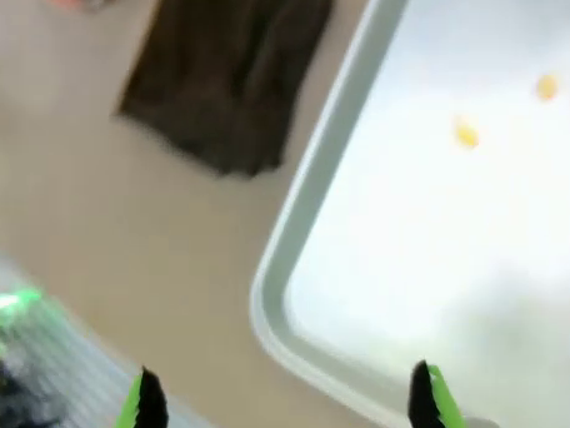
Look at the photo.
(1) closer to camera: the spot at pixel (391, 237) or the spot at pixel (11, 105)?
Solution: the spot at pixel (391, 237)
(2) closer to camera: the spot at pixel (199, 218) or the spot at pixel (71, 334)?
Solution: the spot at pixel (199, 218)
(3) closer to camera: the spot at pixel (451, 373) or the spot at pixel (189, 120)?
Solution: the spot at pixel (451, 373)
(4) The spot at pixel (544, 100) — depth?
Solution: I'd say 26.0 cm.
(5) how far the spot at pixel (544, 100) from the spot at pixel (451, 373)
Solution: roughly 19.1 cm
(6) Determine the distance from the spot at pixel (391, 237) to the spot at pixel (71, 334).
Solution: Best guess: 55.4 cm.
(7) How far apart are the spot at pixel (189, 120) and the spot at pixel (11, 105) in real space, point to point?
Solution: I'd say 30.1 cm.
